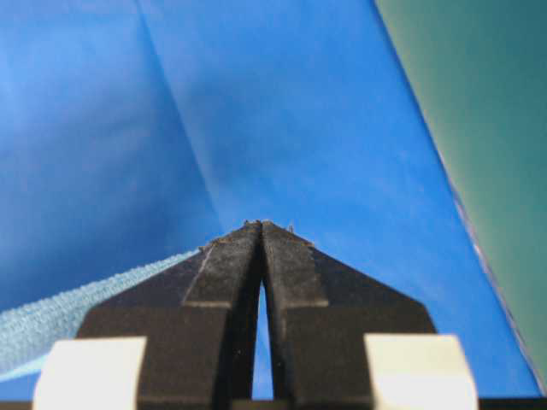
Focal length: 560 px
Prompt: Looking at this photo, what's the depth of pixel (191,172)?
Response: Looks like 328 mm.

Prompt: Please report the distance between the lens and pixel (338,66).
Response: I'd estimate 355 mm.

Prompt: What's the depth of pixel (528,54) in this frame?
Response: Estimated at 373 mm.

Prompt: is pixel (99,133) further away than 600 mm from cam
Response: No

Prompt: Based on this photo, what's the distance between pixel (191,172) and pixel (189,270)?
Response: Close to 225 mm.

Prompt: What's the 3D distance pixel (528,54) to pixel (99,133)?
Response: Roughly 284 mm in a straight line.

